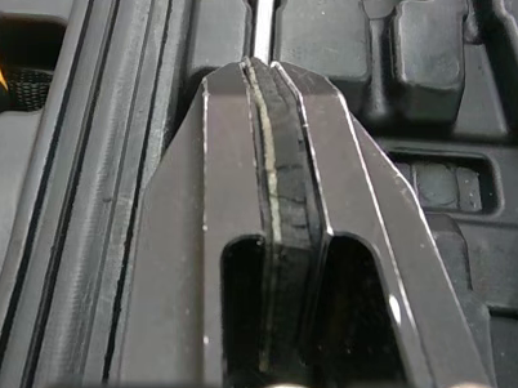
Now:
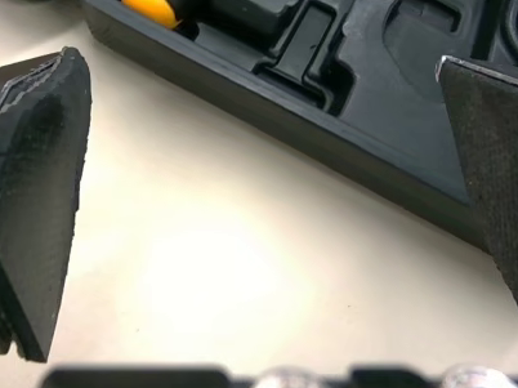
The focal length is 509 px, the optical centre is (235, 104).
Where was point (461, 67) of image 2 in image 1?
on the gripper
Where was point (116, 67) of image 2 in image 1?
out of view
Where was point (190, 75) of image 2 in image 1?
out of view
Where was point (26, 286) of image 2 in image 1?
on the gripper
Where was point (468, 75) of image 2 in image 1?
on the gripper
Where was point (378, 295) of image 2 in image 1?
out of view
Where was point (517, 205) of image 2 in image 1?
on the gripper
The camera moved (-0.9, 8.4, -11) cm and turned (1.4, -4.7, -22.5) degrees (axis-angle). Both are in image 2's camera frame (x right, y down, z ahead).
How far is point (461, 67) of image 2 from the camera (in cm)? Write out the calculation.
In image 1: it moves with the camera, so can't triangulate
Depth by eye: about 8.9 cm
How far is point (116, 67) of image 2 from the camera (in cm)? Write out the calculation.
In image 1: out of view, so can't triangulate
Depth by eye: about 17.8 cm
